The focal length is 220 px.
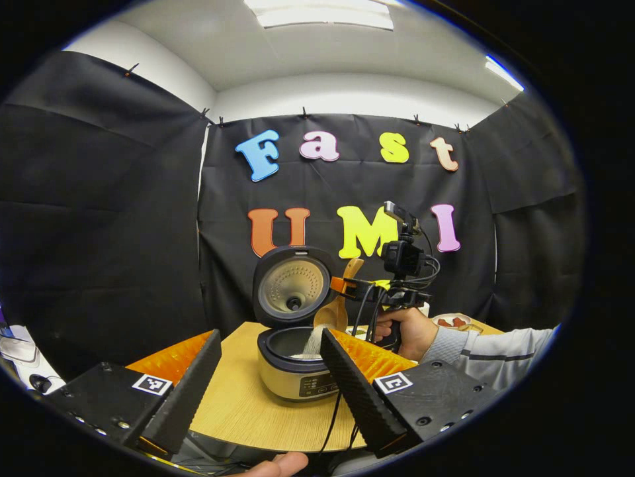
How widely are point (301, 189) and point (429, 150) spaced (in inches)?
33.87

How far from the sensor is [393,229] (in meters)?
1.010

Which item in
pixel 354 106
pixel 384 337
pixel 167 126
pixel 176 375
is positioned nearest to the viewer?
pixel 176 375

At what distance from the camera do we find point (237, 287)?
0.936 metres

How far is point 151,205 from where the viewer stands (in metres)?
0.660

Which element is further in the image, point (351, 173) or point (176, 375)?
point (351, 173)

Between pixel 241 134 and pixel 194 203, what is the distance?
0.551 meters

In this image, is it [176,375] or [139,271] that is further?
[139,271]

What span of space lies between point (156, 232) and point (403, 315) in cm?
90.9

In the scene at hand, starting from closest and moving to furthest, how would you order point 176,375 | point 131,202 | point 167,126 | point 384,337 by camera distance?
1. point 176,375
2. point 384,337
3. point 131,202
4. point 167,126

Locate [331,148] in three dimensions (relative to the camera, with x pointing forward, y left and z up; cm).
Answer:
(107.5, -9.5, 55.9)

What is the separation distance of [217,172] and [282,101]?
35.12 inches

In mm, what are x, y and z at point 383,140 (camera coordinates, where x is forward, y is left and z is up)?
(1097, -426, 649)

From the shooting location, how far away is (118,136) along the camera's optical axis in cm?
43.5

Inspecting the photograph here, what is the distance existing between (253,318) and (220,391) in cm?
60.8

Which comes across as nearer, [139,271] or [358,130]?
[139,271]

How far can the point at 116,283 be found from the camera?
0.484 metres

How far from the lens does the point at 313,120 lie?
109.8 cm

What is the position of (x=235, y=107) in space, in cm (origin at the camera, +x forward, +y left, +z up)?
(131.9, 60.6, 123.1)

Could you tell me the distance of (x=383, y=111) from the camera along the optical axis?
3.906 ft

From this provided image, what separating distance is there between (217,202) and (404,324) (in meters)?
1.009

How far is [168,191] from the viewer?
750mm

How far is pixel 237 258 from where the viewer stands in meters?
0.946
